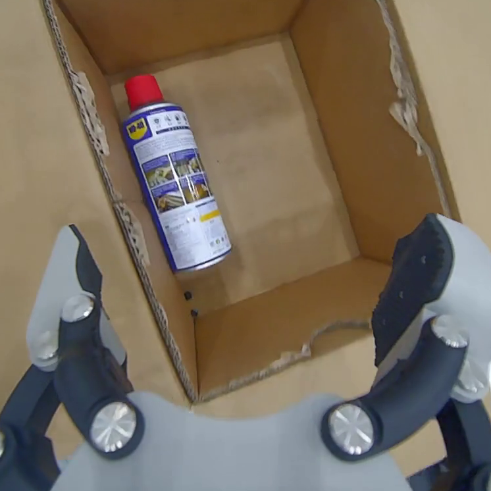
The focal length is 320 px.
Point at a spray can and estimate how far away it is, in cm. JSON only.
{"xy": [174, 178], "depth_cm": 28.9}
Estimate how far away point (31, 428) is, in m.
0.070
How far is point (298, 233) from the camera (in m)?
0.373
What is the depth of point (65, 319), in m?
0.081
